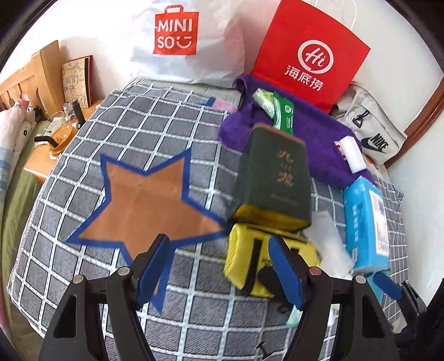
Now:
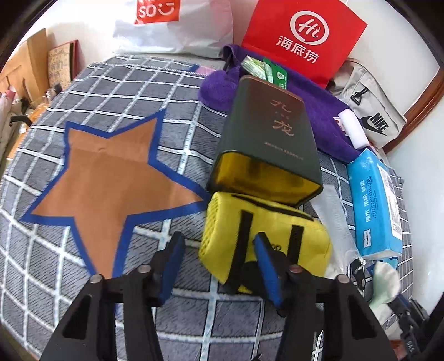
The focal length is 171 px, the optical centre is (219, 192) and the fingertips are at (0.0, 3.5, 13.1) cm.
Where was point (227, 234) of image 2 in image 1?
[244, 255]
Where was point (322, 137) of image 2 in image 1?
[321, 170]
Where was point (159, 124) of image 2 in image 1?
[187, 164]
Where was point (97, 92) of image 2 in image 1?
[125, 125]
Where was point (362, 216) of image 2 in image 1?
[352, 236]
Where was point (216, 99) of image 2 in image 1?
[232, 140]
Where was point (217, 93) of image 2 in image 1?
[233, 135]
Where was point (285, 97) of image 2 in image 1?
[290, 144]
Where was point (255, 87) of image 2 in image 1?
[265, 137]
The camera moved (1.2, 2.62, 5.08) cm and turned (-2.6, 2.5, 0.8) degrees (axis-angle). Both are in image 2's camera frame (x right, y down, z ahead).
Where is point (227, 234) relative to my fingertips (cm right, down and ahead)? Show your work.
Same point in image 1: (244, 255)
Lens distortion: too large to triangulate
Depth ≈ 11.1 cm
Right of the camera = (x − centre x) × depth ÷ focal length = (227 − 219) × 11.1 ÷ 171 = 0.5 cm
Down from the camera = (y − centre y) × depth ÷ focal length = (234 − 192) × 11.1 ÷ 171 = 2.7 cm
From the fingertips = (right, down, depth) − fingertips = (0.5, 2.7, 11.1) − (0.0, 3.5, 13.1) = (0.5, -0.8, -2.0) cm
Would closing now pinch that exact spot? maybe
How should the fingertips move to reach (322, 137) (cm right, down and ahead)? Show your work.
Same point in image 1: (321, 170)
Lens distortion: too large to triangulate
Depth ≈ 19.6 cm
Right of the camera ≈ 14.3 cm
Down from the camera ≈ -7.7 cm
From the fingertips = (right, down, depth) − fingertips = (14.3, -7.7, 19.6) − (0.0, 3.5, 13.1) = (14.3, -11.2, 6.5) cm
Would closing now pinch that exact spot? no
